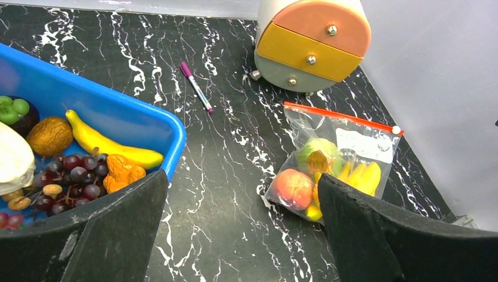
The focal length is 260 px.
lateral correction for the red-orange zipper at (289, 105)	Right: 91 mm.
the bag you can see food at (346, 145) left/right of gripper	Right.
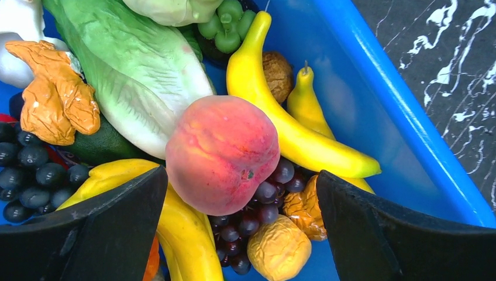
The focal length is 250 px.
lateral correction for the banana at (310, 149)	Right: 56 mm.
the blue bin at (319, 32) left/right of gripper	Right.
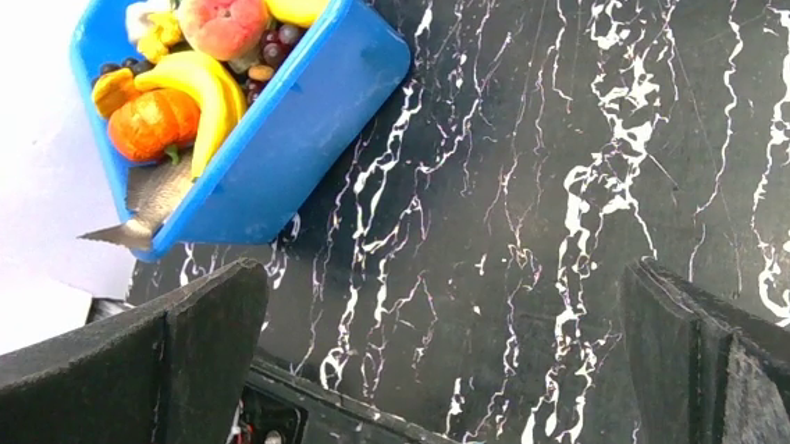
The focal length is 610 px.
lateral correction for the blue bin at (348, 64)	Left: 88 mm.
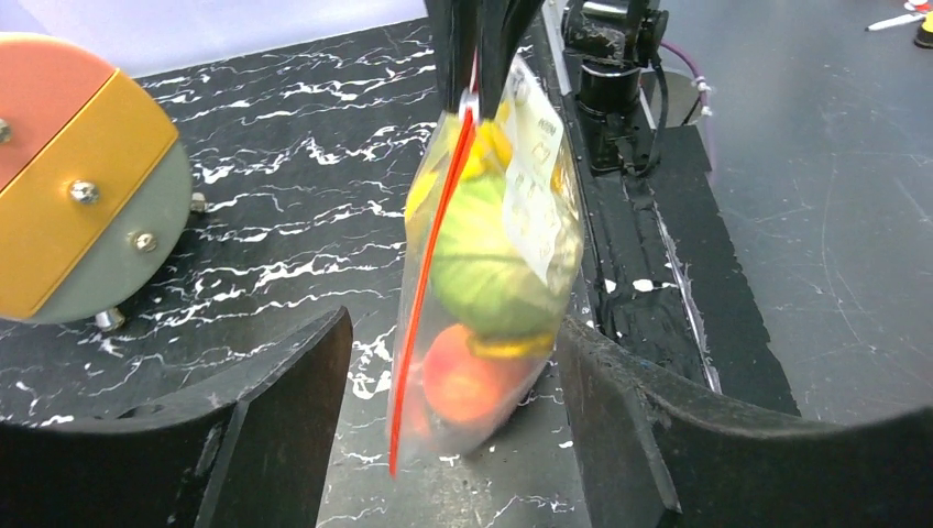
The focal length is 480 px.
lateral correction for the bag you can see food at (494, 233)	Right: 18 mm.
